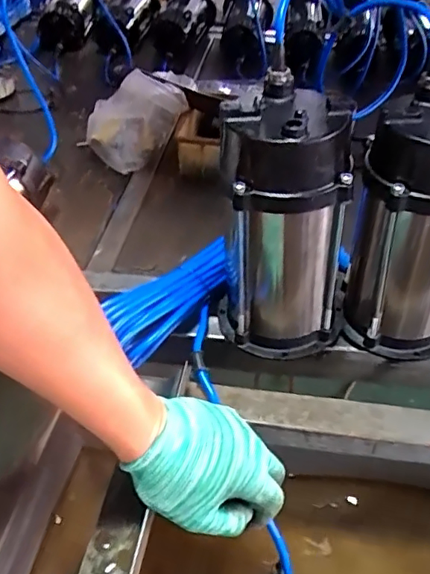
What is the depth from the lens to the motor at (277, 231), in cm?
54.3
